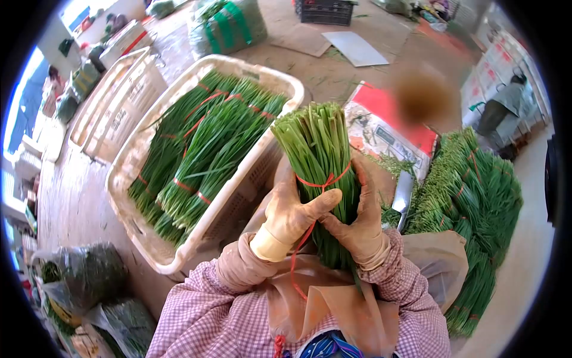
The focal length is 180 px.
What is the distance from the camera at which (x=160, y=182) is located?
0.547 m

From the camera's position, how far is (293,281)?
24.9 cm

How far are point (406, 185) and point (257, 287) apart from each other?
2.607ft

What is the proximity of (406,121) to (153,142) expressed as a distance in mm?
1264

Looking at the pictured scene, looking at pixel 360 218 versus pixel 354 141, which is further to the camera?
pixel 354 141

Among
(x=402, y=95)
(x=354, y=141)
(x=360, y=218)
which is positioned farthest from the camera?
(x=402, y=95)

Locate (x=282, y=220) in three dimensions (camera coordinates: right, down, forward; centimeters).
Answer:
(0.2, 4.9, 22.7)

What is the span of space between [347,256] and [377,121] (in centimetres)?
80.9

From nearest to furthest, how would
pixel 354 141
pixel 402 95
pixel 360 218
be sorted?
pixel 360 218
pixel 354 141
pixel 402 95

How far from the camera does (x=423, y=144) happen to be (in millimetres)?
767

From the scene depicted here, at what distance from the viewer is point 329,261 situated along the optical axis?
293mm

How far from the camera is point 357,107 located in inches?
33.58

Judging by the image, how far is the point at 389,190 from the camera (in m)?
0.731

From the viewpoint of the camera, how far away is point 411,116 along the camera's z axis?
0.829 metres

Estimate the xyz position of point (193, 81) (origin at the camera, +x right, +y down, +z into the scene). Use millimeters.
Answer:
(-354, -403, 597)

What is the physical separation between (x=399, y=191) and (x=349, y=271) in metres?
0.613

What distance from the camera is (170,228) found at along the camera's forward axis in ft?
1.594

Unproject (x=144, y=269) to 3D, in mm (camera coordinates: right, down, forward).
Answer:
(-747, 484, 705)

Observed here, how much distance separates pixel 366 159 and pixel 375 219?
634 millimetres

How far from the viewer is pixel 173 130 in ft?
1.882

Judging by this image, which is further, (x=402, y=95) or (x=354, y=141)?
(x=402, y=95)

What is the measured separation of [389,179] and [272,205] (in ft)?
2.382
